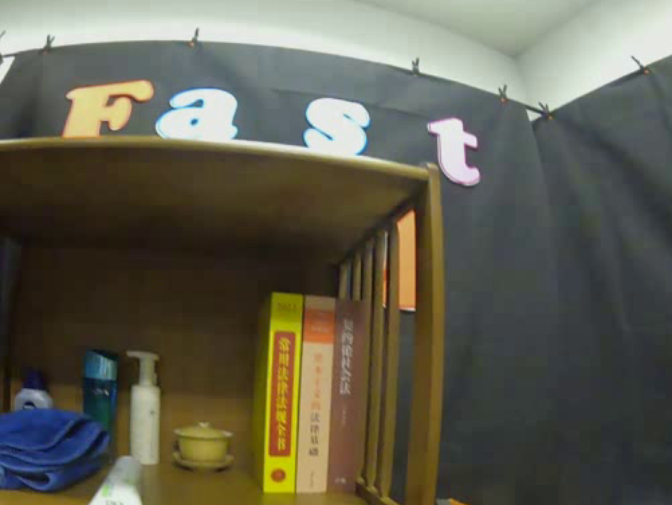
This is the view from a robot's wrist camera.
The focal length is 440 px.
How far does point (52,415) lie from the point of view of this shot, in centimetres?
40.2 cm from the camera.
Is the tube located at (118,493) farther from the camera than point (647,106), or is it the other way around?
Point (647,106) is further.
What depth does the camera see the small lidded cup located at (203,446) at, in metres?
About 0.524 m.
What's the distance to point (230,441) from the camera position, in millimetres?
Maybe 574 mm.
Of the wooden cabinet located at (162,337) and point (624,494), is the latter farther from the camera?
Yes
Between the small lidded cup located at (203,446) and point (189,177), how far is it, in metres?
Close to 0.400 m.
